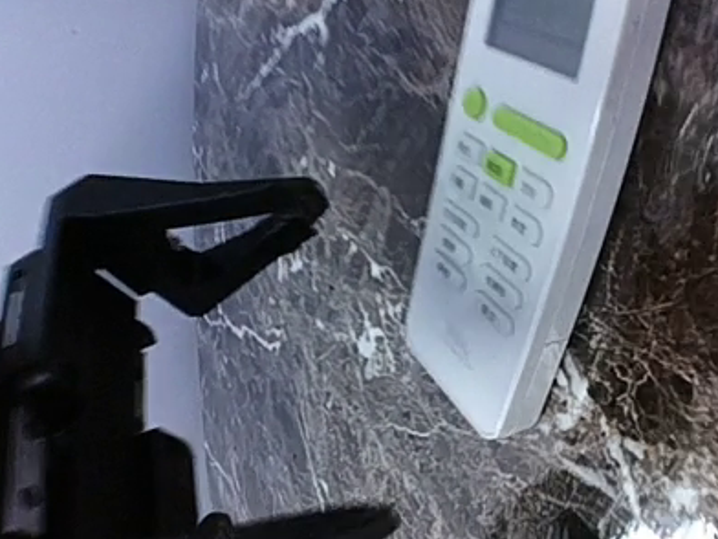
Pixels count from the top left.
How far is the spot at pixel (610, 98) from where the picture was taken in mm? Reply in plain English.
The camera depth at the spot at pixel (610, 98) is 120 mm.
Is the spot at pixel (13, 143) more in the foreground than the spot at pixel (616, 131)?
no
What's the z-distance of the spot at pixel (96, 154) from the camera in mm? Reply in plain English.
From the lens, the spot at pixel (96, 154) is about 605 mm away.
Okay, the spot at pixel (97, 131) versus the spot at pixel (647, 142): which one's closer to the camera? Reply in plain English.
For the spot at pixel (97, 131) versus the spot at pixel (647, 142), closer to the camera is the spot at pixel (647, 142).
